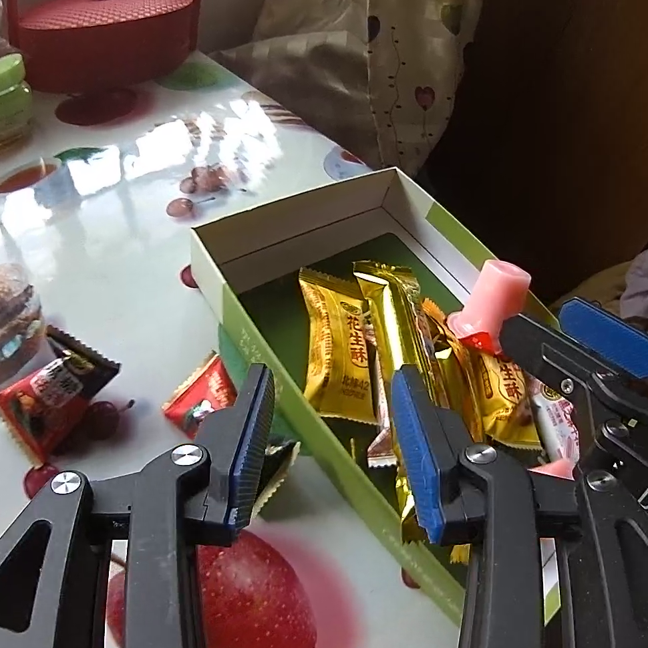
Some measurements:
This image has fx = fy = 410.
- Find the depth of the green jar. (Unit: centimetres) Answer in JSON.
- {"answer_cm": 23.7}
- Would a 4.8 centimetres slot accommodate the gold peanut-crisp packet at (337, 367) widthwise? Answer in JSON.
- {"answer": true}
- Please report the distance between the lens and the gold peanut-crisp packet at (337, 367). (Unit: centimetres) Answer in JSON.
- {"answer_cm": 17.2}
